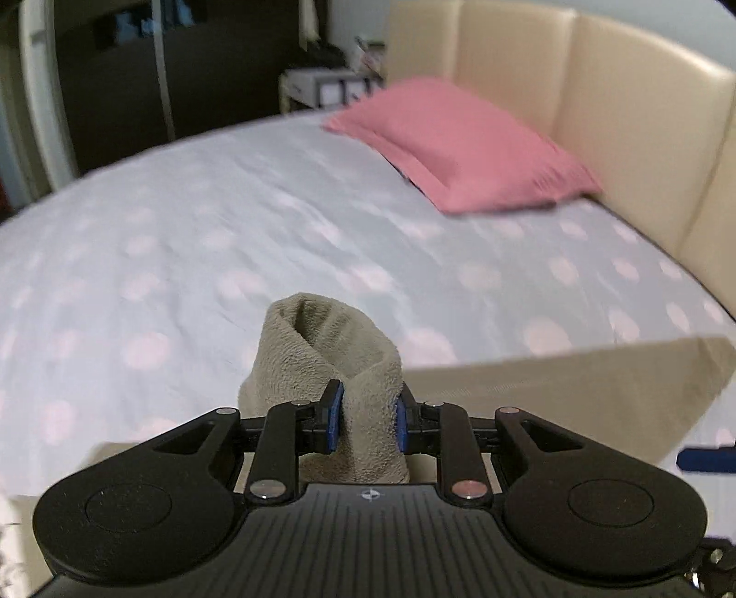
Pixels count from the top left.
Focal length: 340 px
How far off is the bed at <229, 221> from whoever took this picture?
Around 600 millimetres.

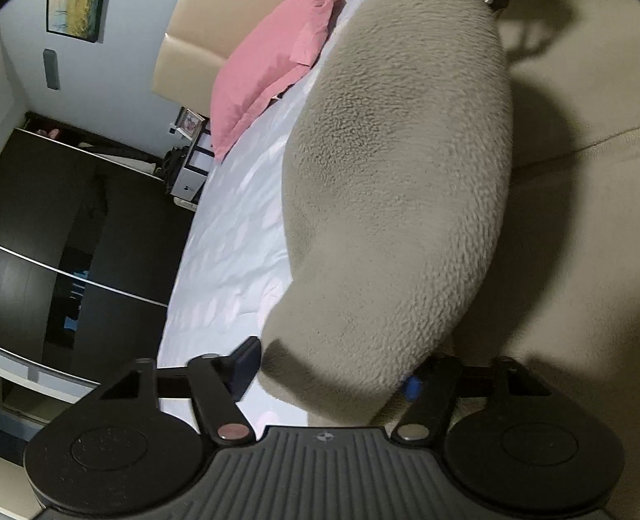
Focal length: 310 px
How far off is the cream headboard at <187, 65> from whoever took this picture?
Around 1112 millimetres.

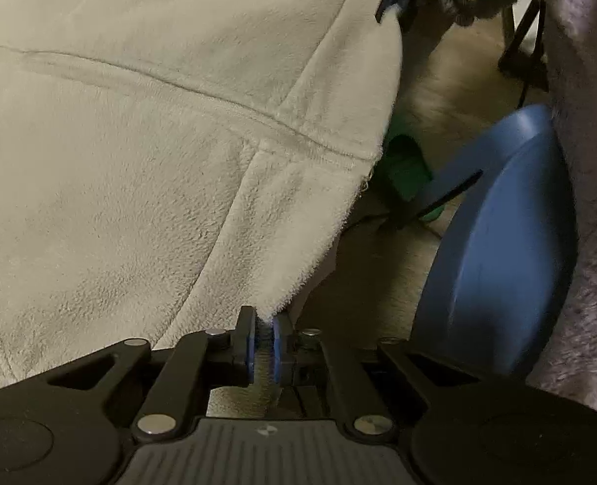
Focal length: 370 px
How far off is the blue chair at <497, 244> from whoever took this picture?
Around 171 millimetres.

